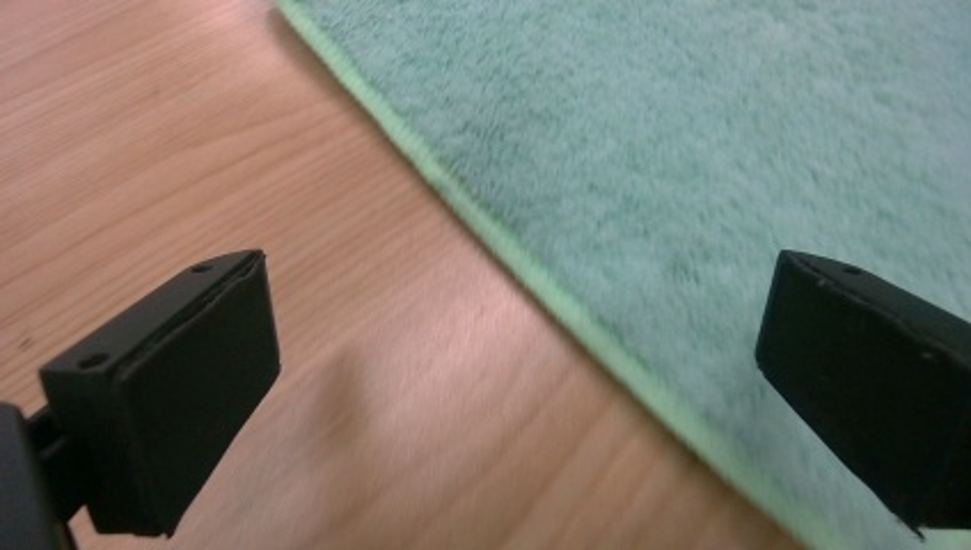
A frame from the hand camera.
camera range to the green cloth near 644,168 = 14.0 centimetres
